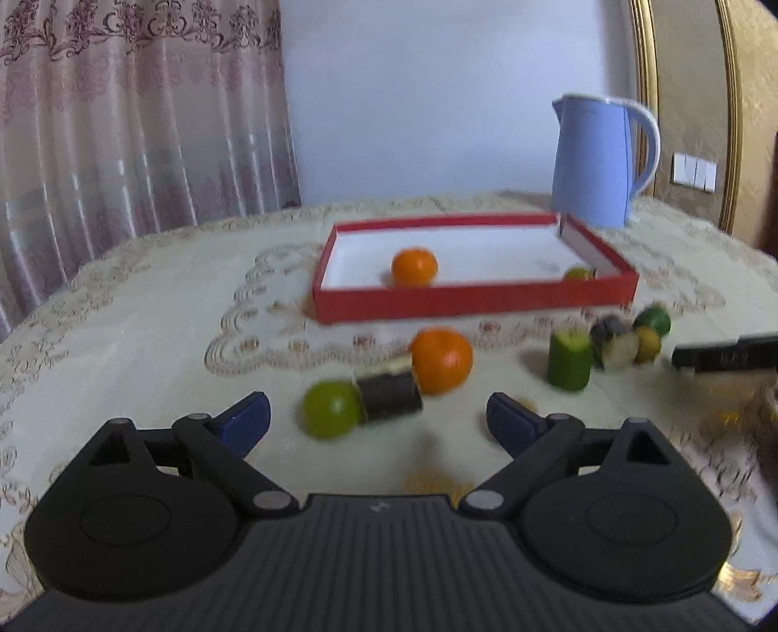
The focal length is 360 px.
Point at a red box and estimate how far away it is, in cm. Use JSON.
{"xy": [487, 255], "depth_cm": 40.6}
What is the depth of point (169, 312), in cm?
34.3
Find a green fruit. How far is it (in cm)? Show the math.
Pixel: (330, 404)
Endpoints: (304, 411), (362, 408)
Span in the image = sqrt((362 - 304)**2 + (411 - 408)**2) = 58 px
Actual span ~ 3.1 cm
Distance = focal length * actual span / span in the image = 360 * 3.1 / 58 = 19.2 cm
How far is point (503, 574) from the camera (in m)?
0.041
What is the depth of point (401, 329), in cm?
29.2
